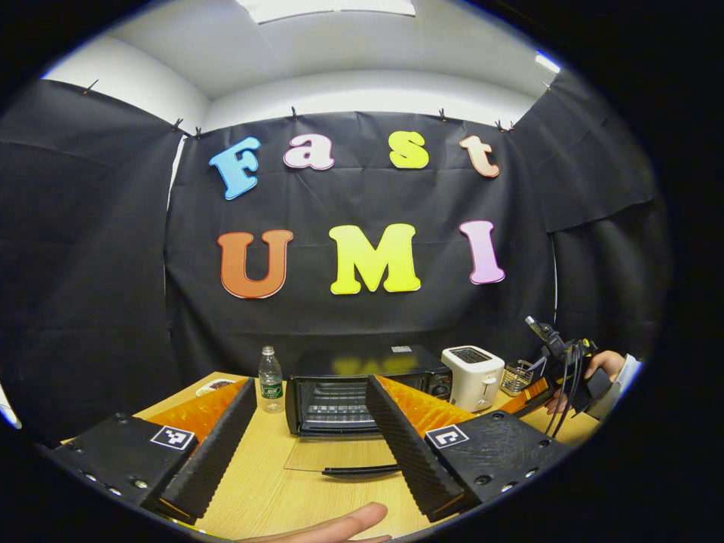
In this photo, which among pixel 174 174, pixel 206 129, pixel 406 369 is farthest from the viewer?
pixel 206 129

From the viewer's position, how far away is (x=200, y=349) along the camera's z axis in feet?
2.48

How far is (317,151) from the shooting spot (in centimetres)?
92.1

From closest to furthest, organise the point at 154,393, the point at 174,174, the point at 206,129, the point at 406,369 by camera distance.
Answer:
the point at 406,369 < the point at 154,393 < the point at 174,174 < the point at 206,129

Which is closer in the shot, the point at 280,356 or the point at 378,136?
the point at 280,356

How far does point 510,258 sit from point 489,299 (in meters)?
0.21

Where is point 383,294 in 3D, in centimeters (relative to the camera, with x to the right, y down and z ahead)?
(8.0, 9.4, 86.7)

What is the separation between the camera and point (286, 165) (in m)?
0.91

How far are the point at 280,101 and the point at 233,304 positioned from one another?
1.29 metres

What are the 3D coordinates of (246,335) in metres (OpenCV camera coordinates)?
(-0.417, 0.274, 0.786)

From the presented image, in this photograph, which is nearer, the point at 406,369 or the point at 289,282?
the point at 406,369

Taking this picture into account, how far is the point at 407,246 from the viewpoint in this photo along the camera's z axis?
90.2cm

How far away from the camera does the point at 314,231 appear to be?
2.914 ft

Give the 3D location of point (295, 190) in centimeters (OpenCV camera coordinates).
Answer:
(-25.8, -37.6, 89.8)

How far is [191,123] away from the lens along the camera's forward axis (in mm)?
900

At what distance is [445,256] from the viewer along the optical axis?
2.926 feet

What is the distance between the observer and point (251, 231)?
859 mm

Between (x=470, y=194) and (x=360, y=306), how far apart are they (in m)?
0.70

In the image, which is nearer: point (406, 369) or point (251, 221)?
point (406, 369)

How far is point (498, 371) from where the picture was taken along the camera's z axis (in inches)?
17.49

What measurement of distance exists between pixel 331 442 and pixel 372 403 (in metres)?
0.41

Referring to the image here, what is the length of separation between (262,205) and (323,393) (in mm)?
806

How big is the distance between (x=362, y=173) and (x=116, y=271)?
1.03 m
